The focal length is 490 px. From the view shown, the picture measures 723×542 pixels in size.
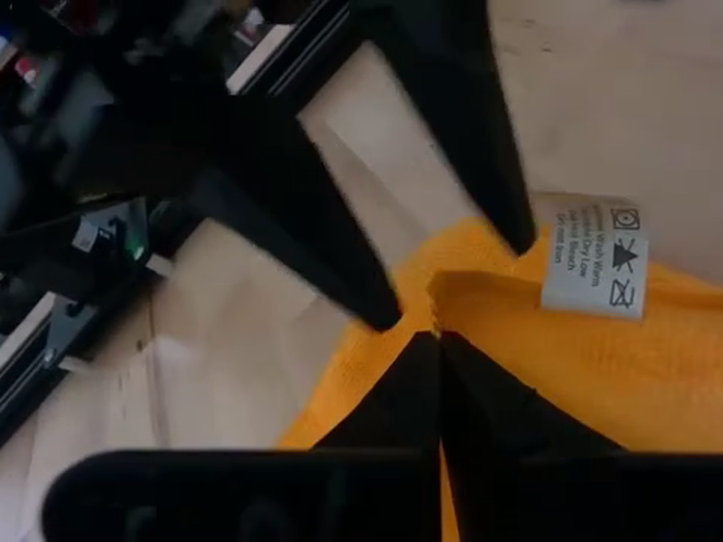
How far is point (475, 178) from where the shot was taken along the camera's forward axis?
0.297ft

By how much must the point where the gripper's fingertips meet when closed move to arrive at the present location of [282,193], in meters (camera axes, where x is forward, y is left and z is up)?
(0.010, 0.038, 0.038)

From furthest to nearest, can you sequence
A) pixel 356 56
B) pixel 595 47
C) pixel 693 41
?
pixel 356 56 > pixel 595 47 > pixel 693 41

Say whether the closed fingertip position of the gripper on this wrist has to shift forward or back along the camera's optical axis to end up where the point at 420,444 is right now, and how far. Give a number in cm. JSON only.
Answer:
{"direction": "back", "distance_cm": 4.9}

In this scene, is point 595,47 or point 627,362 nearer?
point 627,362

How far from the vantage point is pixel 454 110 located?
0.087m

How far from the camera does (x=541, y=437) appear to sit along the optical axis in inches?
2.35

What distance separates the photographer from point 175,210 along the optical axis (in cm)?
36.9

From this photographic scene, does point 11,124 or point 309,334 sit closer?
point 11,124

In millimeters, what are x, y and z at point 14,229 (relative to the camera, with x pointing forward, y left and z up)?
(134, 90, 11)

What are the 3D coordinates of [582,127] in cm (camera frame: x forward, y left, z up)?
(18.4, -8.6, 5.6)

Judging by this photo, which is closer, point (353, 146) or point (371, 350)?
point (371, 350)

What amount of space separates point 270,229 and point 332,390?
0.091 meters

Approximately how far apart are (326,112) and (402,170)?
0.371ft

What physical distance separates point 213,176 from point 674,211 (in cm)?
13.5

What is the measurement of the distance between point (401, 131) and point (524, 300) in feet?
0.469

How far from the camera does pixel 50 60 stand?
0.114 m

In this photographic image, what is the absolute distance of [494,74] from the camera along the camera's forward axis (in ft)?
0.317

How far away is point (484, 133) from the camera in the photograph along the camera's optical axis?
0.087 m

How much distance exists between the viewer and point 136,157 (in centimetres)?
10.9

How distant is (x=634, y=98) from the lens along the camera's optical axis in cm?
17.4

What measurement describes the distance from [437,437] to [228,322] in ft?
0.785

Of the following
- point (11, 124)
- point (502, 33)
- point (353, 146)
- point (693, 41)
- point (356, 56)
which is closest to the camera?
point (11, 124)

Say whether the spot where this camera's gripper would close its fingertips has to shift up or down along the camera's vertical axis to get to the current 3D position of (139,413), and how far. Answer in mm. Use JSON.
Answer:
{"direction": "down", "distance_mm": 65}

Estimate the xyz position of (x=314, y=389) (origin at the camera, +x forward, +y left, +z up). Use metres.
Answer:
(0.192, 0.018, -0.046)

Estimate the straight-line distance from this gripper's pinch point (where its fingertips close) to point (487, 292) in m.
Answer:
0.060

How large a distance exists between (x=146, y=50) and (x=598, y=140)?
5.92 inches
